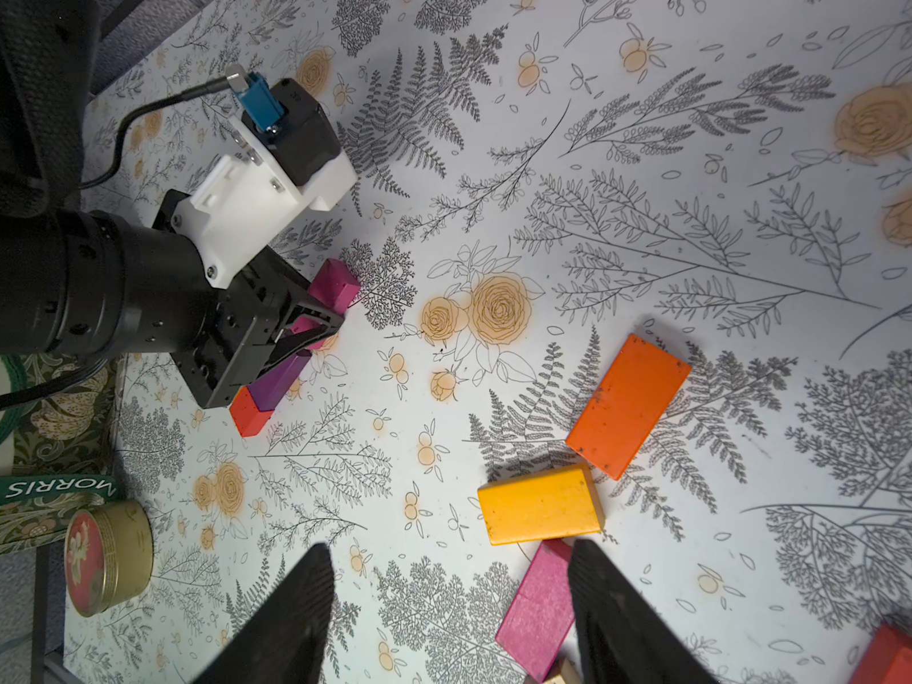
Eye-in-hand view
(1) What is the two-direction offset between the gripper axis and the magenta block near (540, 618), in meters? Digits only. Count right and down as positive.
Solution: [0.046, 0.116]
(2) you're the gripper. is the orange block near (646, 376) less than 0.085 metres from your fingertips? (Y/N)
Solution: N.
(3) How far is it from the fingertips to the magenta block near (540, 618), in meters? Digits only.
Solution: 0.136
